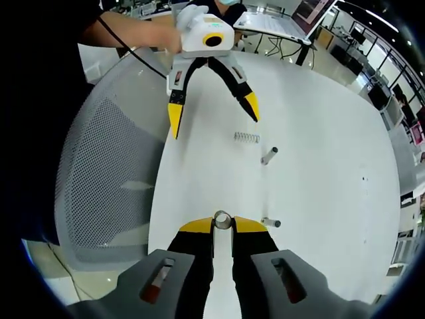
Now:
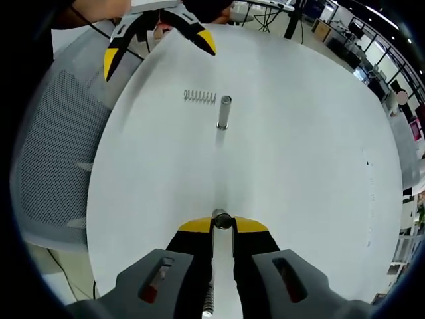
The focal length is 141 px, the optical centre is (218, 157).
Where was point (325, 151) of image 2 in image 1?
[331, 174]
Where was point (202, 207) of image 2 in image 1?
[255, 219]
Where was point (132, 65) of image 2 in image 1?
hidden
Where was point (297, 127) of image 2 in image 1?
[312, 159]
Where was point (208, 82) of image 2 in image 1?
[249, 124]
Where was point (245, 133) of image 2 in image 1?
[279, 167]
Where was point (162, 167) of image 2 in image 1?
[226, 195]
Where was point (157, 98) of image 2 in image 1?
[211, 137]
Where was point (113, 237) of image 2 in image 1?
hidden
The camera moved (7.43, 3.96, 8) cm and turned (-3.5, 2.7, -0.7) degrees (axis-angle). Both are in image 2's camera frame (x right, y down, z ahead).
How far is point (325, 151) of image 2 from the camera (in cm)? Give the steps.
Match in image 1: (331, 174)
Lens distortion: too large to triangulate
Estimated depth ≈ 19.9 cm
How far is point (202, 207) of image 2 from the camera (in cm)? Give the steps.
Match in image 1: (255, 219)
Lens distortion: too large to triangulate
Estimated depth ≈ 16.1 cm
